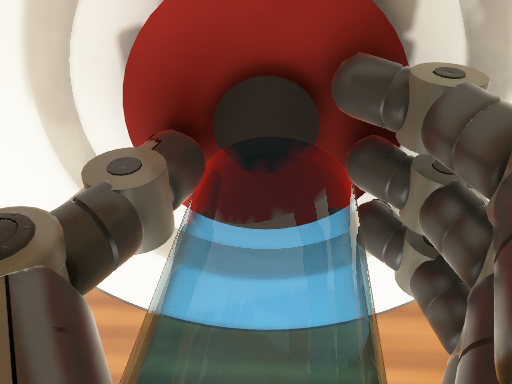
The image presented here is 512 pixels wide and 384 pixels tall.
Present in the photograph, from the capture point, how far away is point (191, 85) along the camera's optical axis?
0.153 m

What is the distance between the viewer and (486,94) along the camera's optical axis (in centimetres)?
10.2

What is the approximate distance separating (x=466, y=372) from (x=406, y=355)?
0.711ft

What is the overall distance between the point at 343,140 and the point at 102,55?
0.327ft

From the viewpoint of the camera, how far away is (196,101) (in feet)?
0.513

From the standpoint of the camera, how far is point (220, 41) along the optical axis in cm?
14.4

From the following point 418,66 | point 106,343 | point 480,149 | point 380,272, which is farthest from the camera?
point 106,343

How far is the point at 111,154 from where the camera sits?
13.5 centimetres

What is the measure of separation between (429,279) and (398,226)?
2.5cm

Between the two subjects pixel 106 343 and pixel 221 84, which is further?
pixel 106 343

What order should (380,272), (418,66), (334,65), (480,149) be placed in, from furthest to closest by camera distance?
(380,272)
(334,65)
(418,66)
(480,149)

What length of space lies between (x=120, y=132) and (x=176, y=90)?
0.132 ft

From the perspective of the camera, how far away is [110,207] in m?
0.115

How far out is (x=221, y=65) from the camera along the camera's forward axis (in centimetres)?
14.8

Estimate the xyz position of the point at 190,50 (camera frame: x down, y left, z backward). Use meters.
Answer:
(-0.050, 0.023, -0.145)

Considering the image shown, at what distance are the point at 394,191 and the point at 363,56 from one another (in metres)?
0.045

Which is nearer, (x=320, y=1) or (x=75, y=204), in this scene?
(x=75, y=204)

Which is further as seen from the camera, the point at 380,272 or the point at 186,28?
the point at 380,272

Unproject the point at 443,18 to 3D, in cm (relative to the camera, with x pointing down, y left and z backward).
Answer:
(-6.3, -6.8, -15.0)

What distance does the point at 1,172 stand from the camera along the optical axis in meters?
0.178

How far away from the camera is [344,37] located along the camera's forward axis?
0.466 ft

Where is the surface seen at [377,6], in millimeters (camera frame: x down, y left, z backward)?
(-61, -40, -136)
